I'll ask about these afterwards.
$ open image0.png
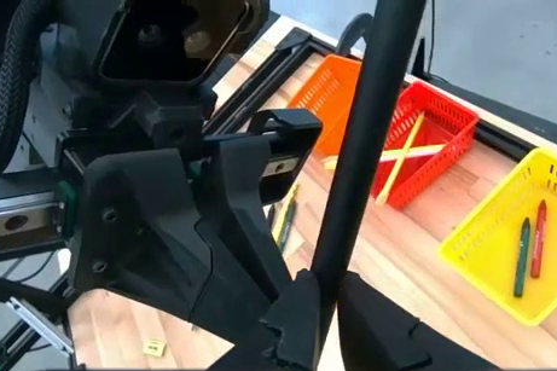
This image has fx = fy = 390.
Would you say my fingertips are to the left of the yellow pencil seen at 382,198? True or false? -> True
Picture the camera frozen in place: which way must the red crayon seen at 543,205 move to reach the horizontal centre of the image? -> Left
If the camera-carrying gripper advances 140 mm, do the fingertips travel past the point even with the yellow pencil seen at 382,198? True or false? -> False
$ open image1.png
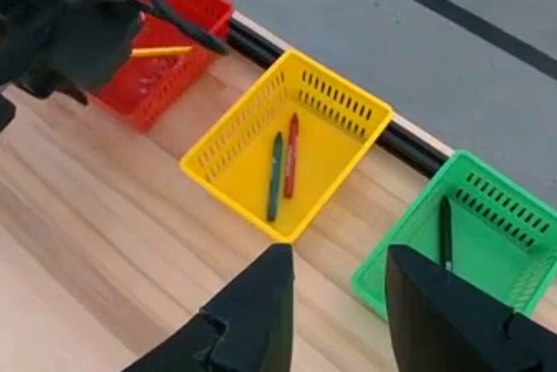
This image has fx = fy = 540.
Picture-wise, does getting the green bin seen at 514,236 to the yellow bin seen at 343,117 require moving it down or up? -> Up
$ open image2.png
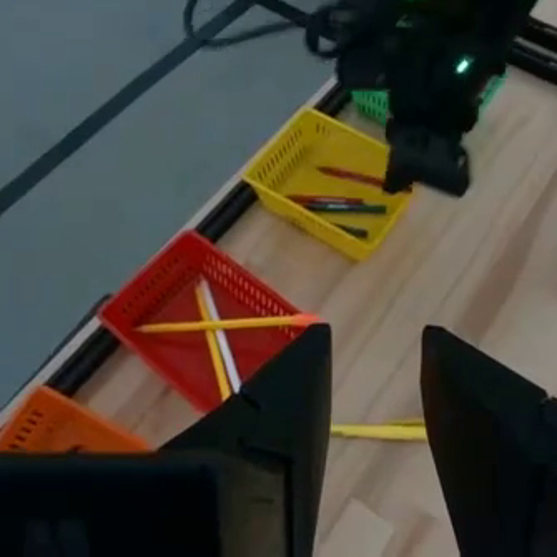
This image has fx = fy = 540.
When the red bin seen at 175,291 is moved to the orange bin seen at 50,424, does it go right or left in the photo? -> Left
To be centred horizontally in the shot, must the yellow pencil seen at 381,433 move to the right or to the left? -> Left
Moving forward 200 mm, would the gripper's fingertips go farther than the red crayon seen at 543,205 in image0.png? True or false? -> False
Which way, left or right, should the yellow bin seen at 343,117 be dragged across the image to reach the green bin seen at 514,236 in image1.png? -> Right
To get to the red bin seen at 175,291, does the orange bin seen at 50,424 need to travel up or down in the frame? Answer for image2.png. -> Up
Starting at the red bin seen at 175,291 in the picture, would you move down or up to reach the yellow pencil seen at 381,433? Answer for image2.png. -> Down
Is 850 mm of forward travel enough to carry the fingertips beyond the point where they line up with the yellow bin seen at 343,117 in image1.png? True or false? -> True
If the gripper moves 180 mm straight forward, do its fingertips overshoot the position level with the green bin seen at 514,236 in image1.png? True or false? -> False
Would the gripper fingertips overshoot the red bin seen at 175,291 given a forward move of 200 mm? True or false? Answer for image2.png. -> False
